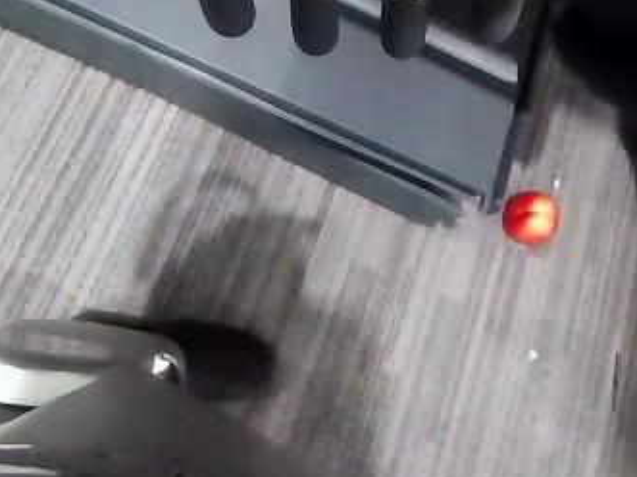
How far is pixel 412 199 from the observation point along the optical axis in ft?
1.890

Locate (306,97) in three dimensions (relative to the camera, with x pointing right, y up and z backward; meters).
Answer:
(-0.009, 0.121, -0.493)

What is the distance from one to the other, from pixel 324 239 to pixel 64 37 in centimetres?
29.9

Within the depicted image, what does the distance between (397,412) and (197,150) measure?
335 millimetres

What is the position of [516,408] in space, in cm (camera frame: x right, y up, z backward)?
(22.0, -18.7, -64.9)

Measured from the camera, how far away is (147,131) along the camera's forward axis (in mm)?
579

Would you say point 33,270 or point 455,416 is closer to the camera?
point 33,270

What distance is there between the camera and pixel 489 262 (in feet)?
2.173

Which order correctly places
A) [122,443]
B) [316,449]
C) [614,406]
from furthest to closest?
[614,406], [316,449], [122,443]

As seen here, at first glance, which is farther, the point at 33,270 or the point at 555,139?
the point at 555,139

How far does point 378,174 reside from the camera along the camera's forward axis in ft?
1.765

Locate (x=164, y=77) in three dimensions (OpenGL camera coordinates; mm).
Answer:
(-130, 139, -508)

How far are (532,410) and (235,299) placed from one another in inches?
13.78

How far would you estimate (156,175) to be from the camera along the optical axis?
1.903 feet

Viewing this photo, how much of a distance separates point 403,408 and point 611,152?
0.413 meters

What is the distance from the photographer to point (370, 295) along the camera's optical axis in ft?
2.050

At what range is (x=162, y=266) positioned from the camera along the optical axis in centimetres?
57.8

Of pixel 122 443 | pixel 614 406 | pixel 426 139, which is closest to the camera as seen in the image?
pixel 122 443

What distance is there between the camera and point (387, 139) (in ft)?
1.666

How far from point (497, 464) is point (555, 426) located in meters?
0.083

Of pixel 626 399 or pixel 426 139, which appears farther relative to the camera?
pixel 626 399

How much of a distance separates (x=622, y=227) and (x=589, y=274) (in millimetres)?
79

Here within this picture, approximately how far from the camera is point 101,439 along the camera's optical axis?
189mm
